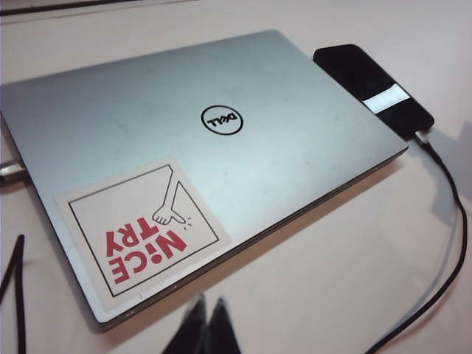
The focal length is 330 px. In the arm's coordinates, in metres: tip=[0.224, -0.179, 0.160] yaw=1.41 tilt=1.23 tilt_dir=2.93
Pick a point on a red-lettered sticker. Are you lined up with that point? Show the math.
Red-lettered sticker: at (144, 229)
Spot straight below the gripper: below the picture
Offset right in the picture ≈ -0.044 m
Offset up in the picture ≈ 0.090 m
Picture right, in the arm's axes = (cos(yaw), sin(yaw)) = (cos(1.41), sin(1.41)) = (0.160, 0.987)
Picture up, in the arm's axes = (-sin(yaw), cos(yaw)) = (-0.987, 0.160)
Move = offset right × picture right + offset up × picture up = -0.044 × (0.160, 0.987) + 0.090 × (-0.987, 0.160) = (-0.096, -0.029) m
Goal = tip + move = (0.224, -0.179) + (-0.096, -0.029) = (0.128, -0.208) m
Distance to move = √((-0.096)² + (-0.029)²) = 0.100 m
Lined up (within 0.02 m)? 0.100 ≥ 0.02, so no
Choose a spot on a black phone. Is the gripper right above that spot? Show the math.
Black phone: at (372, 88)
Spot straight below the gripper: below the picture
Offset right in the picture ≈ 0.183 m
Offset up in the picture ≈ 0.326 m
Picture right, in the arm's axes = (cos(yaw), sin(yaw)) = (cos(1.41), sin(1.41)) = (0.160, 0.987)
Picture up, in the arm's axes = (-sin(yaw), cos(yaw)) = (-0.987, 0.160)
Move = offset right × picture right + offset up × picture up = 0.183 × (0.160, 0.987) + 0.326 × (-0.987, 0.160) = (-0.292, 0.233) m
Goal = tip + move = (0.224, -0.179) + (-0.292, 0.233) = (-0.068, 0.054) m
Distance to move = √((-0.292)² + 0.233²) = 0.374 m
Lined up (within 0.02 m)? 0.374 ≥ 0.02, so no
